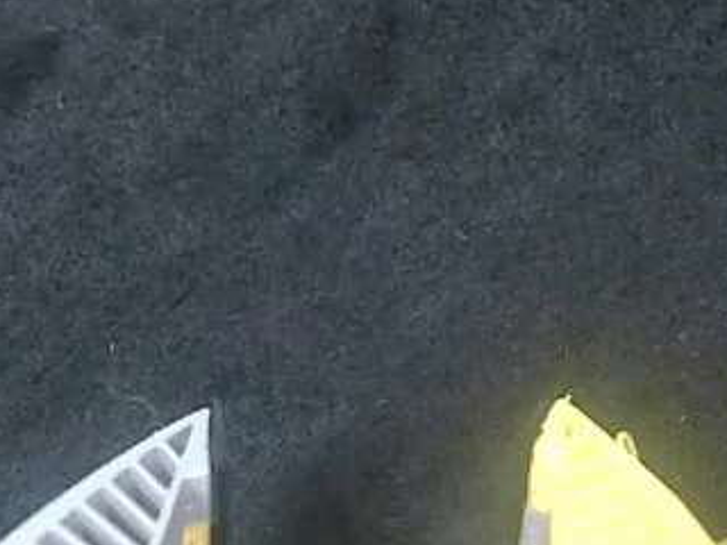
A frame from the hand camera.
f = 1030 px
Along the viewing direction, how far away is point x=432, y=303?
About 173 mm.

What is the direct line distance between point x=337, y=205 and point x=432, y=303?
About 23 mm.

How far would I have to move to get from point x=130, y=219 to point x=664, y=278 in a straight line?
About 92 mm.

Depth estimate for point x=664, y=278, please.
About 182 mm.

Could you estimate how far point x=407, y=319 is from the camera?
About 172 mm.

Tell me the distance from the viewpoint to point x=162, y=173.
About 169 mm.

